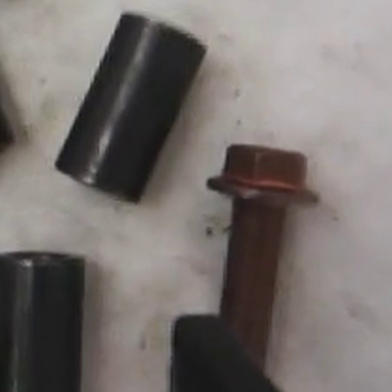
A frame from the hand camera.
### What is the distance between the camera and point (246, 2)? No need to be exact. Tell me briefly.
Close to 7 inches.

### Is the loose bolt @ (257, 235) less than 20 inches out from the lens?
yes

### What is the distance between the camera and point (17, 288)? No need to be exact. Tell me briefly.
7 inches or so.

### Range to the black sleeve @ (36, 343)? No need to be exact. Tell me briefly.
7 inches.

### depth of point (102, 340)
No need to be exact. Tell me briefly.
7 inches or so.

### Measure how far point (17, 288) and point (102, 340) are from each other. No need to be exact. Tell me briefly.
The distance is about 1 inch.

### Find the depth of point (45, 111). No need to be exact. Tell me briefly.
Maybe 7 inches.

